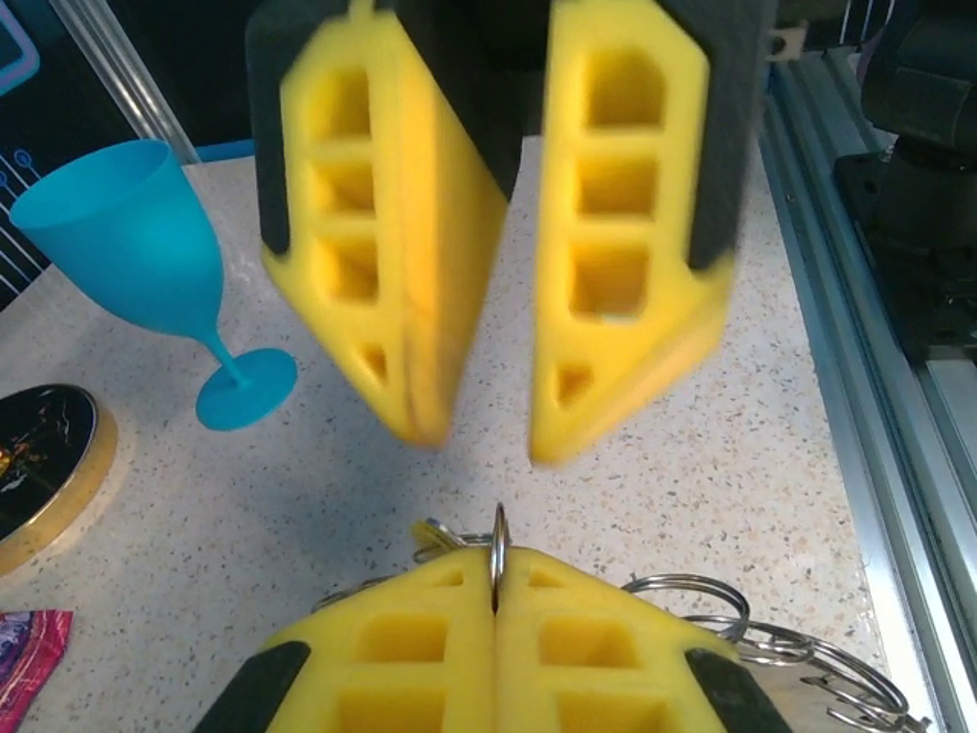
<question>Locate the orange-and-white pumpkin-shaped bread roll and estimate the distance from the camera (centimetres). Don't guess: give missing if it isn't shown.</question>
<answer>missing</answer>
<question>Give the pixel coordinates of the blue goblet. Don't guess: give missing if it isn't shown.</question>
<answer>(130, 245)</answer>
